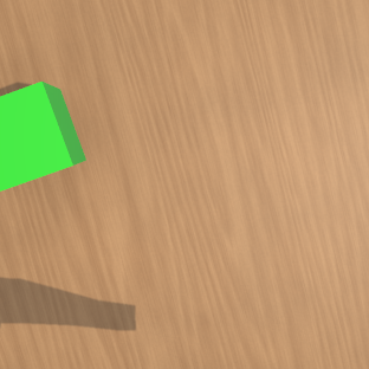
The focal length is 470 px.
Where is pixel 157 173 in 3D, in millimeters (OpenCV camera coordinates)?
(-9, -4, 159)

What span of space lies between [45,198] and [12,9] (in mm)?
63

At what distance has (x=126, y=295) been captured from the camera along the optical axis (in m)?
0.163

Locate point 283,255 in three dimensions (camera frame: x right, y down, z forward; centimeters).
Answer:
(3.4, 2.5, 16.4)

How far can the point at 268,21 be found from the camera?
6.11 inches

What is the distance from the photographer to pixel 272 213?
16.2cm

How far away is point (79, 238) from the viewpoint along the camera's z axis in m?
0.160

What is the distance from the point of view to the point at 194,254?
0.163m

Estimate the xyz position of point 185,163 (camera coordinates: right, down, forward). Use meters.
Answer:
(0.000, -0.007, 0.159)

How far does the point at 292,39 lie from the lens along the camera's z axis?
15.6 cm

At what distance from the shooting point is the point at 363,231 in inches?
6.49

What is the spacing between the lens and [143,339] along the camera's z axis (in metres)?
0.165

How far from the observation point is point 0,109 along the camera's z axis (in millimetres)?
129
